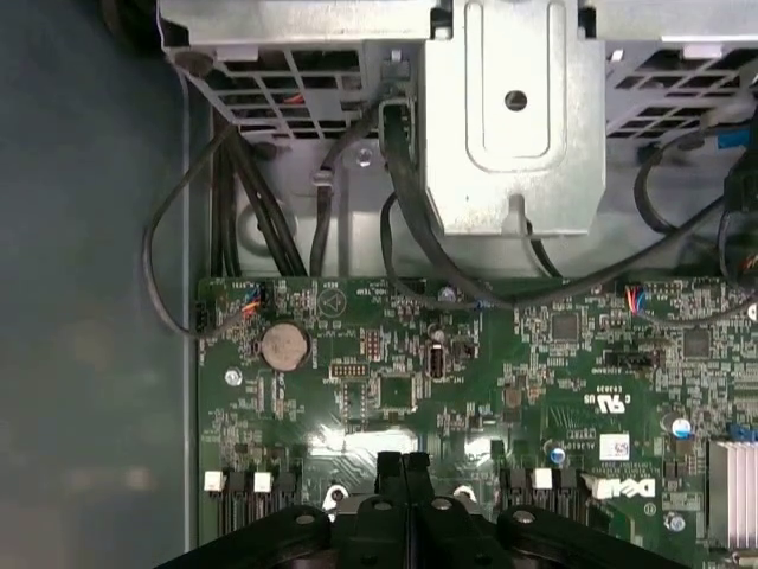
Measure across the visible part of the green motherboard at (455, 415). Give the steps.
True size: about 23.8 cm
Edge pixels: (198, 402), (750, 430)
Size in pixels = sqrt((750 - 198)^2 + (430 - 402)^2) = 553 px
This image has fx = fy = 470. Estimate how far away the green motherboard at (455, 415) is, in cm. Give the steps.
Depth = focal length * true size / size in pixels = 470 * 23.8 / 553 = 20.2 cm
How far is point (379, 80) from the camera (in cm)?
15.2
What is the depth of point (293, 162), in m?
0.224
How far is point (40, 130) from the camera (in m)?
0.113
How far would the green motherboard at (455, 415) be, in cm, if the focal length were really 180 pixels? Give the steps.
Depth = focal length * true size / size in pixels = 180 * 23.8 / 553 = 7.7 cm
